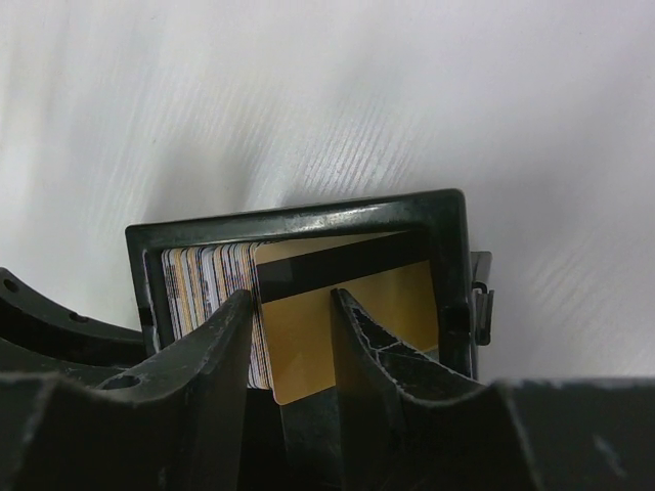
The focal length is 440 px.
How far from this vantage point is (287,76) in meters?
0.207

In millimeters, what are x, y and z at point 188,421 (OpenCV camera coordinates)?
(-19, 25, 60)

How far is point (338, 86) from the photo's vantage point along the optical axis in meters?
0.200

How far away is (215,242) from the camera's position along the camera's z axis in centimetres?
15.0

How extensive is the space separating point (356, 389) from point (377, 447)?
2.2 cm

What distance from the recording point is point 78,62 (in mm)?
251

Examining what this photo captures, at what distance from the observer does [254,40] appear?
0.209m

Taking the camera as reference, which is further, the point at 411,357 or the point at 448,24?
the point at 448,24

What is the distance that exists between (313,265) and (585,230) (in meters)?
0.110

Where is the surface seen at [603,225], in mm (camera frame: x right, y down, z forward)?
(103, -8, 174)

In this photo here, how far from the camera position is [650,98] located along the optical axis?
0.162 metres

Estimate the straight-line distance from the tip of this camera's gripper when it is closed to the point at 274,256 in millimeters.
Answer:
18

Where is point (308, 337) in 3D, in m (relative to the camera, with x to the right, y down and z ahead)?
(-0.006, 0.030, 0.144)

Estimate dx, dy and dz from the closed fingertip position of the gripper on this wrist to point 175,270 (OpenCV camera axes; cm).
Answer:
(-4.3, -0.8, 0.9)

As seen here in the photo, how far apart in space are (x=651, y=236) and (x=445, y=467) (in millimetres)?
163

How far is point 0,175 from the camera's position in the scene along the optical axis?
295 millimetres

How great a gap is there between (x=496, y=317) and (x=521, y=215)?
0.044 metres

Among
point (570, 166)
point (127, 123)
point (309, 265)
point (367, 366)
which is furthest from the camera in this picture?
point (127, 123)

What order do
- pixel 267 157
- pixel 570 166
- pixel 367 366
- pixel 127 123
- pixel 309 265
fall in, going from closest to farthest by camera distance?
pixel 367 366 < pixel 309 265 < pixel 570 166 < pixel 267 157 < pixel 127 123

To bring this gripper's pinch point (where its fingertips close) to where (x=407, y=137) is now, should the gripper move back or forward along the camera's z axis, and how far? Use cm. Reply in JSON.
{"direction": "forward", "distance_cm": 4.4}

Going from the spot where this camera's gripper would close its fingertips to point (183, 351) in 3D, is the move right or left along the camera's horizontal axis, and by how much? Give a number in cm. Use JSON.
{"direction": "left", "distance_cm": 1.7}

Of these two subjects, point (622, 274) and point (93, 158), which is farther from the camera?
point (93, 158)

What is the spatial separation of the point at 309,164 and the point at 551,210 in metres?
0.104

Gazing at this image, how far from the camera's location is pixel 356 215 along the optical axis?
135 mm

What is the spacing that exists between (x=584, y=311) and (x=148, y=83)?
0.236 m

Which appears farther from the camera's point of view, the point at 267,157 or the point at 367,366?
the point at 267,157

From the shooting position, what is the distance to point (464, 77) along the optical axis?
18.1 cm
